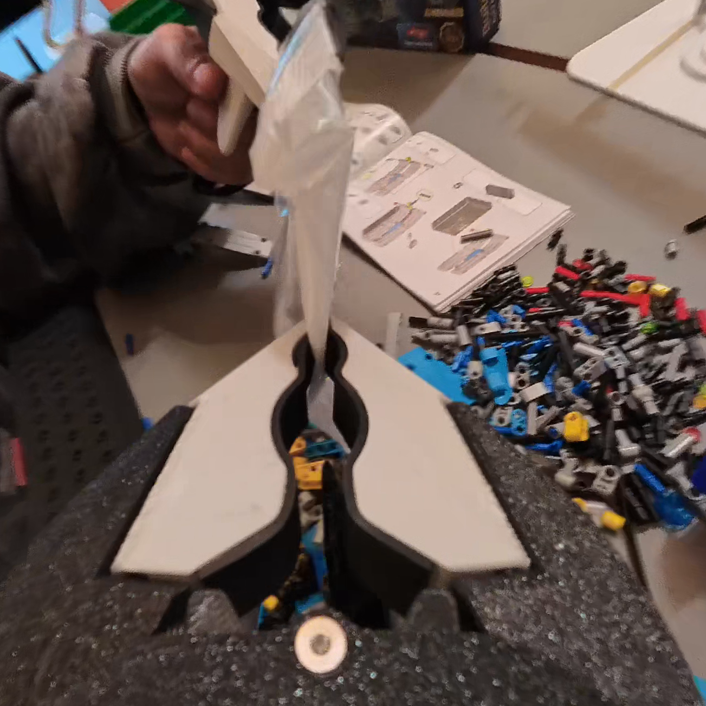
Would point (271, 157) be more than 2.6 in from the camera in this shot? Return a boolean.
True
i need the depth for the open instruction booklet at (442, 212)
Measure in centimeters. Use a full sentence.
In camera coordinates, the open instruction booklet at (442, 212) has a depth of 37.3 cm.
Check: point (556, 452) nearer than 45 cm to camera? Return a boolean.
True
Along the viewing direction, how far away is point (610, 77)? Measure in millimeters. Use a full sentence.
Point (610, 77) has a depth from the camera of 406 mm.
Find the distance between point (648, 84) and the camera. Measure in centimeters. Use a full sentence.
The distance between the lens and point (648, 84) is 38.6 cm.
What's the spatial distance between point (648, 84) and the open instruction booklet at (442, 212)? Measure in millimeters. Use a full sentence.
A string stretched from point (648, 84) to the open instruction booklet at (442, 212) would measure 200 mm.
